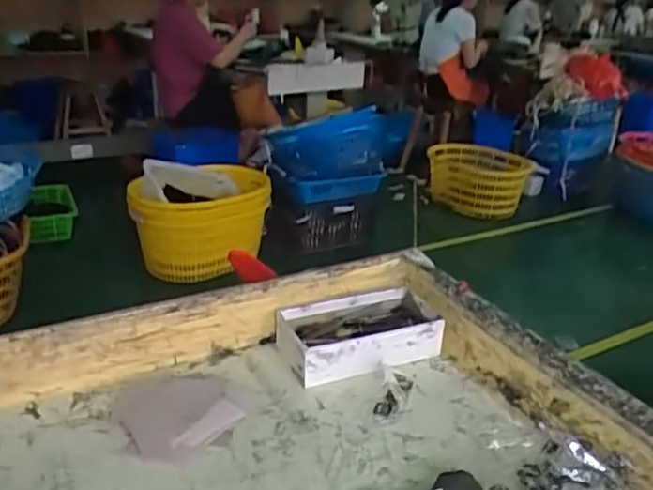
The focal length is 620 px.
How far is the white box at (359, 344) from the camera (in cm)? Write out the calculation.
Opposite edges: (279, 352), (443, 320)
Actual size ≈ 20.8 cm
Apparent size = √((443 − 279)² + (352 − 320)²) = 167 px
Distance from the camera = focal length × actual size ÷ apparent size = 620 × 20.8 ÷ 167 = 77.2 cm
